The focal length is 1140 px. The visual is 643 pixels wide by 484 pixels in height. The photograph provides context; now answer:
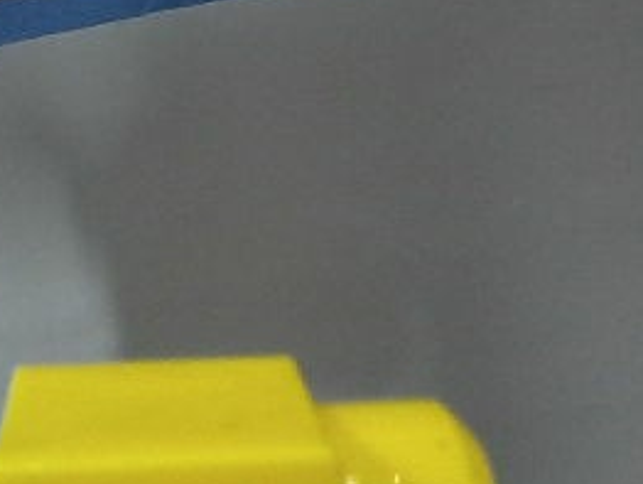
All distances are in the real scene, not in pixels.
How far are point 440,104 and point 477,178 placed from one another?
18 mm

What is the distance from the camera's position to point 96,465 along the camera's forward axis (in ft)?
0.43

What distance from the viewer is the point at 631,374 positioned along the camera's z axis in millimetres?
266

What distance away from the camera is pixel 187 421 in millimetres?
141

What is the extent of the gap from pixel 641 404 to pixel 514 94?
7.6 centimetres

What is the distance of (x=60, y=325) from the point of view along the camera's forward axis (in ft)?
0.82

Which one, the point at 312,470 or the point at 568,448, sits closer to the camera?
the point at 312,470

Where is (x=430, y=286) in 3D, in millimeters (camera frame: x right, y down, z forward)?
(24, 10, 258)

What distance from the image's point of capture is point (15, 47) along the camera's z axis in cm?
23.8

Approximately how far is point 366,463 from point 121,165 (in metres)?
0.12

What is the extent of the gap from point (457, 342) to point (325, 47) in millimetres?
72

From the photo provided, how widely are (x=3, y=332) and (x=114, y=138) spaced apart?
0.05 meters

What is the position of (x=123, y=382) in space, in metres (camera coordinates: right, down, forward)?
(-0.026, 0.019, 0.152)

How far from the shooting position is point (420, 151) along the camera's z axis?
0.25m

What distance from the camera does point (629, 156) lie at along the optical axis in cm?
25.6

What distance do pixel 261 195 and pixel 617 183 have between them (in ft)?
0.25

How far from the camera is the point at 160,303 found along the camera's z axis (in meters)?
0.25

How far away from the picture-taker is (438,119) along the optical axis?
250mm

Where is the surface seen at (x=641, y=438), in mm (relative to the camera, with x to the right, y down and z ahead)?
(71, 44, 270)

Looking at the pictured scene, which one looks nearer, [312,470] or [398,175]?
[312,470]
